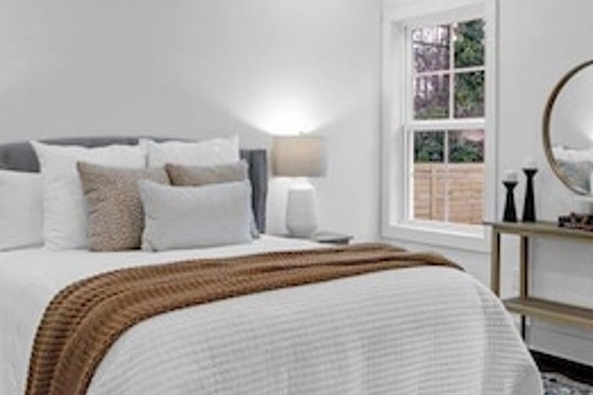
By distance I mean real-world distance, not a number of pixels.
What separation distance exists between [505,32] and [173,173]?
7.25 feet

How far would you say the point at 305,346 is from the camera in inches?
93.0

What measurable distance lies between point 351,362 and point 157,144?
209cm

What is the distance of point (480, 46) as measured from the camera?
491 cm

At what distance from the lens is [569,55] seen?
13.8 feet

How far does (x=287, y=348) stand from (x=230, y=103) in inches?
106

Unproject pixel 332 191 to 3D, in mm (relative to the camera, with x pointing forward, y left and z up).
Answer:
(5307, -259, 44)

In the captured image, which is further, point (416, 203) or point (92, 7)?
point (416, 203)

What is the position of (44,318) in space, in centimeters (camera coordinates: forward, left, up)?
(254, 79, -38)

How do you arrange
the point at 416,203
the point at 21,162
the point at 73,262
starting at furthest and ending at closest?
1. the point at 416,203
2. the point at 21,162
3. the point at 73,262

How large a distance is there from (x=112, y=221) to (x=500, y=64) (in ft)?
8.23

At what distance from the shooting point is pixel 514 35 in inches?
178

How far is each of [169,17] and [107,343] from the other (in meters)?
2.79

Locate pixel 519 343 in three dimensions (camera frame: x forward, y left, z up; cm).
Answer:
(291, -85, -55)

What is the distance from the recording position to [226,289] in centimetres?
244

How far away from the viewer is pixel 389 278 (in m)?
2.74

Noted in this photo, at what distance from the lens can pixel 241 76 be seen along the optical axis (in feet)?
15.8

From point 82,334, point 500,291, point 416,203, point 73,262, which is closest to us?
point 82,334

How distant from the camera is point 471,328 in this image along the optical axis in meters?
2.80

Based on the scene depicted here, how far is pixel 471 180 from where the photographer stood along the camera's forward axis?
197 inches

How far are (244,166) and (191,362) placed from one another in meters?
1.98

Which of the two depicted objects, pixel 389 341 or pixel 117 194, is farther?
pixel 117 194
